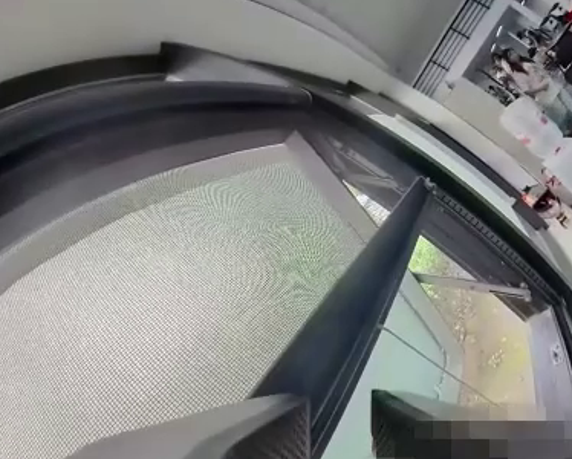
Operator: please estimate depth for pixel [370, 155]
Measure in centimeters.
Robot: 49.5 cm
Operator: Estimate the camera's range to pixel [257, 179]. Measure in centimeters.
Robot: 48.0 cm
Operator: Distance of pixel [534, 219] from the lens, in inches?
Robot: 52.0 in
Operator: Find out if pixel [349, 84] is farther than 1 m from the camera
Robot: Yes
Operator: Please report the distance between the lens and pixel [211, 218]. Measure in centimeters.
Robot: 38.0 cm
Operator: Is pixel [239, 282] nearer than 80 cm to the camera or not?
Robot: Yes
